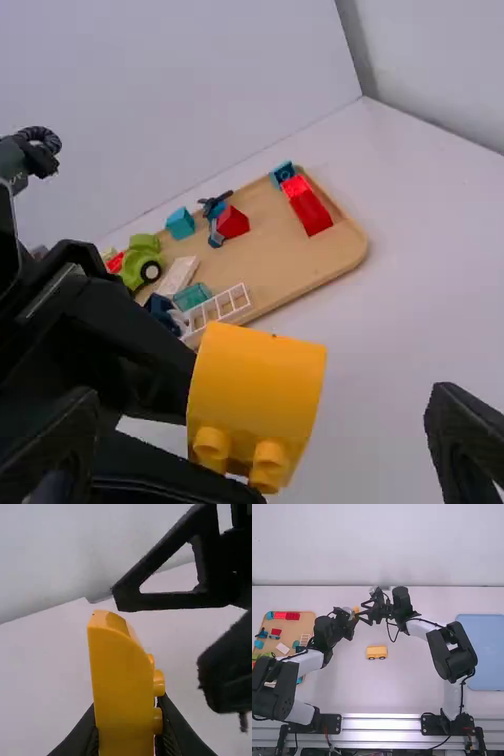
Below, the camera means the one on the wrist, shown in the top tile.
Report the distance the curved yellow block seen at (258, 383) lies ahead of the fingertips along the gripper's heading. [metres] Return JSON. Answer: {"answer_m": 0.007}
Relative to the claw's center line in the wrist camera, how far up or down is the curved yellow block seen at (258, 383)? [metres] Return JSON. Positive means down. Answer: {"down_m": -0.001}
